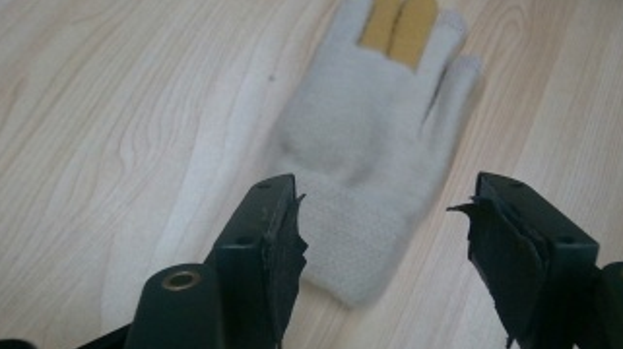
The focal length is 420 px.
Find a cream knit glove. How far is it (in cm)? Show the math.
Pixel: (375, 113)
Edge pixels: (292, 97), (444, 179)
Apparent span = √((444 - 292)² + (179 - 97)²) = 173 px
True span ≈ 9.2 cm
Depth = focal length · true span / apparent span = 420 · 9.2 / 173 = 22.3 cm
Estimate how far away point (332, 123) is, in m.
0.210
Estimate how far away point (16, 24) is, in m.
0.243
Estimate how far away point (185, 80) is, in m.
0.242
